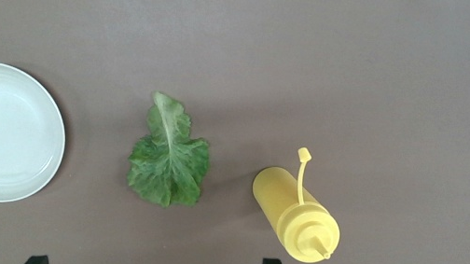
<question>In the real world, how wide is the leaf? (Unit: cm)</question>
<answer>10.8 centimetres.</answer>
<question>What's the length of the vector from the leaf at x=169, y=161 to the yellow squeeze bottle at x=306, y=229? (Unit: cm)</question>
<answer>21.4 centimetres.</answer>
